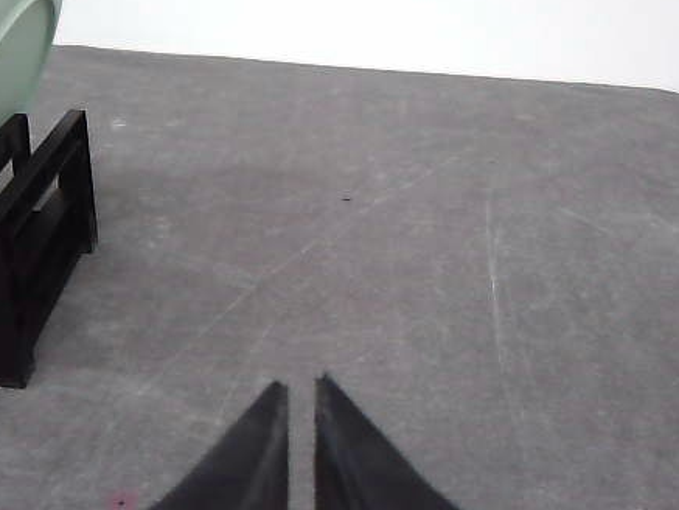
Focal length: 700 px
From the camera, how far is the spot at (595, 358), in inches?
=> 13.8 inches from the camera.
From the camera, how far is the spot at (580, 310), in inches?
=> 15.2 inches from the camera.
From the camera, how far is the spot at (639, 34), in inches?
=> 28.3 inches from the camera.
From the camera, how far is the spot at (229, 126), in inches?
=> 21.8 inches from the camera.
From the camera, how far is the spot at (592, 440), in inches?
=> 12.0 inches from the camera.
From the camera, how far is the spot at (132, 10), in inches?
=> 26.7 inches from the camera.
